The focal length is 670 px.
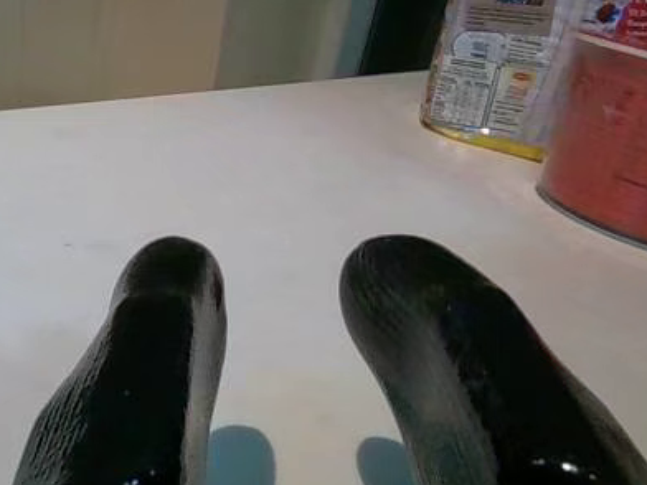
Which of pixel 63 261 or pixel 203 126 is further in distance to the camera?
pixel 203 126

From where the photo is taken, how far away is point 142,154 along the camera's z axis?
0.285 metres

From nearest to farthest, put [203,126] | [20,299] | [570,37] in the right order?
1. [20,299]
2. [203,126]
3. [570,37]

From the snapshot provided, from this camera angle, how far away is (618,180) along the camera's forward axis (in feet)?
1.060

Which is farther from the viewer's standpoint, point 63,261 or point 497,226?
point 497,226

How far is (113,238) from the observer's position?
8.11 inches

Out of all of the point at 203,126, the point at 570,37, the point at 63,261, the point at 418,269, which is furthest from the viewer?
the point at 570,37

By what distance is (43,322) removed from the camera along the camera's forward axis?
157 mm

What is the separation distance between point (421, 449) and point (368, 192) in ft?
0.742

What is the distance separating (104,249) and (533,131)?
1.021 feet

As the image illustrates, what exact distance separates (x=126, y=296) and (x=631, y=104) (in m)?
0.287

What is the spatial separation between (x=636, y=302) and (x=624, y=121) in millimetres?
93

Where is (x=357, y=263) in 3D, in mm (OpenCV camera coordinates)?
(5, 3, 99)

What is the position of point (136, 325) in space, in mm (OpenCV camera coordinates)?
(-21, 9, 73)

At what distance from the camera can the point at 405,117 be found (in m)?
0.470

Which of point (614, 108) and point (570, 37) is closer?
point (614, 108)

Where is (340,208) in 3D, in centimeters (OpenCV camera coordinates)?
(0.6, -1.4, 28.2)

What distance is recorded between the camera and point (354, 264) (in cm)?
10.0

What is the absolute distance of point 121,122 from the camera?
1.038 feet

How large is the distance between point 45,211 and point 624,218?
0.256 meters

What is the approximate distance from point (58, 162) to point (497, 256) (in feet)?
0.581

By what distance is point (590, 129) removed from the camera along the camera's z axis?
12.97 inches

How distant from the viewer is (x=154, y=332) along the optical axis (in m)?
0.072
